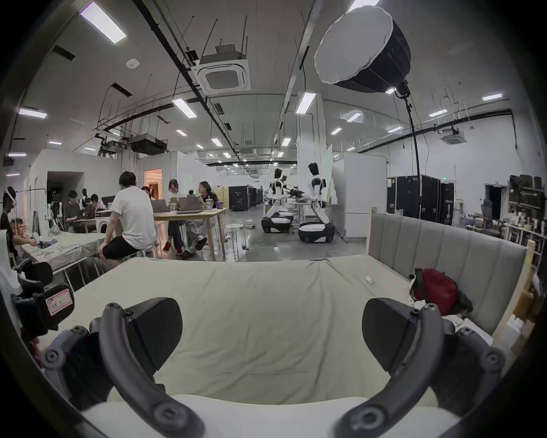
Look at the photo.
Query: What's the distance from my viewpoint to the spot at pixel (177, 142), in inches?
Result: About 258.6 in.
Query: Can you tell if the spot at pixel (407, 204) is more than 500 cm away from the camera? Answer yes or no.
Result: No.
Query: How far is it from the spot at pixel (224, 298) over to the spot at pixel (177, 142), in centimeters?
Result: About 852.2 cm.
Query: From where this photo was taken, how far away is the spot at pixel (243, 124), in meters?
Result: About 7.231 m.
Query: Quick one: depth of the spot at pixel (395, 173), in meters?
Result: About 5.902 m.
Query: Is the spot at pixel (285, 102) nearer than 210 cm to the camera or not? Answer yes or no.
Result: No.
